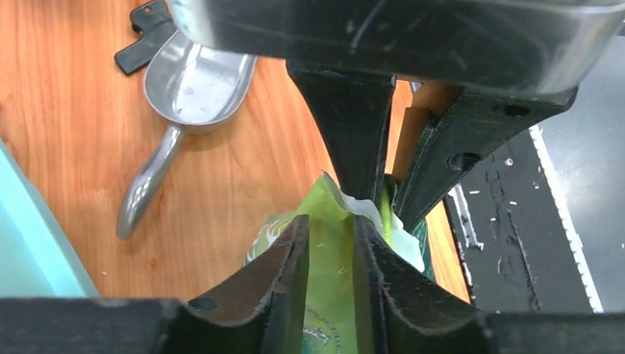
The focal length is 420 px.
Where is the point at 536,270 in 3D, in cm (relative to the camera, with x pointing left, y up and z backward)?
(-21.2, -8.9, -38.1)

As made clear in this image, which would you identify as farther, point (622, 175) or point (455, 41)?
point (622, 175)

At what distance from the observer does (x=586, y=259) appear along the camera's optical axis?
39.2 cm

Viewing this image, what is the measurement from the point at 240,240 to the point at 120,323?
0.326 meters

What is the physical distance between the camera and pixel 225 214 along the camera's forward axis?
0.357 m

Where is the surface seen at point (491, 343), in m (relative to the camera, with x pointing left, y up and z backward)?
(-0.014, -0.013, -0.032)

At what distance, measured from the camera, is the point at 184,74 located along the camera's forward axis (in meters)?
0.373

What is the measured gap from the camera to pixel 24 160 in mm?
345

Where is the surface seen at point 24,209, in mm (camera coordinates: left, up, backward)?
(164, -18, -244)

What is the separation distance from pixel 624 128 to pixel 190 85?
46.7cm

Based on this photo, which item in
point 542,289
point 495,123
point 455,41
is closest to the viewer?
point 455,41

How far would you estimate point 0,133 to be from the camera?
34.9 cm

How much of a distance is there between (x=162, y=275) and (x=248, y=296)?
0.283 m

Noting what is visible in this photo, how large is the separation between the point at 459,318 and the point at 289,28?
0.057 meters

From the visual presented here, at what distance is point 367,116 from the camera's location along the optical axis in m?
0.108

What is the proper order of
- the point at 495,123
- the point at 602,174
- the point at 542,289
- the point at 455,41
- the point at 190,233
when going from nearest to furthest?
1. the point at 455,41
2. the point at 495,123
3. the point at 190,233
4. the point at 542,289
5. the point at 602,174

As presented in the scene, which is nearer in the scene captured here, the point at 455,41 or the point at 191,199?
the point at 455,41

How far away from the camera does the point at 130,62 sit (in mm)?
378

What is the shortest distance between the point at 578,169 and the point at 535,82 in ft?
1.399

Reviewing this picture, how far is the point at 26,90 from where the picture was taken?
363 millimetres

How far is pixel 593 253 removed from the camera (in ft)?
1.297

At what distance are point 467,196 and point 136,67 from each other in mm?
330

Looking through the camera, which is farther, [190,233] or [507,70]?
[190,233]
